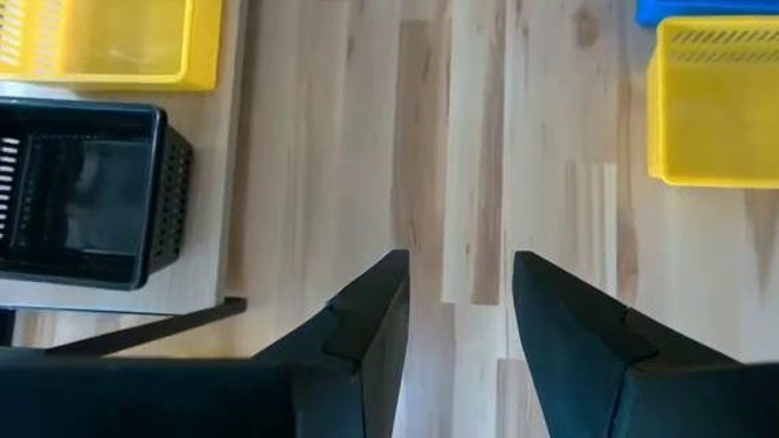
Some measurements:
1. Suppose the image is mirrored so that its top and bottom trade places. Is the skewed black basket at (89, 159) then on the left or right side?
left
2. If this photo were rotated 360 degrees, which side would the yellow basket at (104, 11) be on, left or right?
left
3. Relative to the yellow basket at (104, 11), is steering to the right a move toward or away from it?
away from
